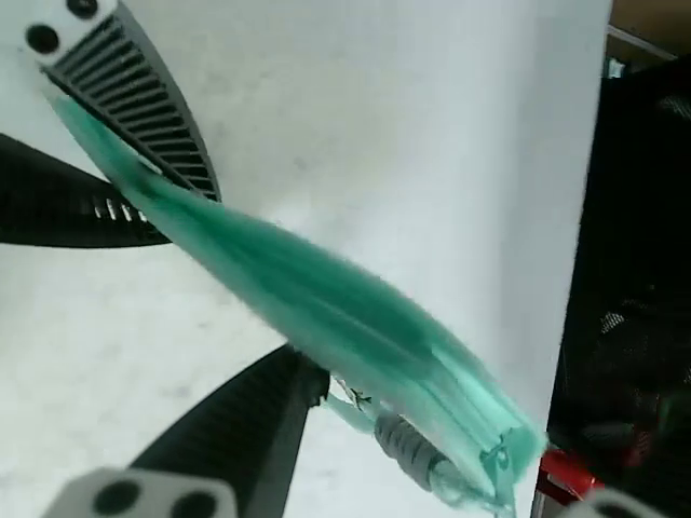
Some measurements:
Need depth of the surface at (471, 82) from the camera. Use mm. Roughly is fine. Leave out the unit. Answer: 372
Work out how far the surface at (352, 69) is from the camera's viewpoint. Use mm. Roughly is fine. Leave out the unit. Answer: 322
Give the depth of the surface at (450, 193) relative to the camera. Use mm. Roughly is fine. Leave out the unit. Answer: 381
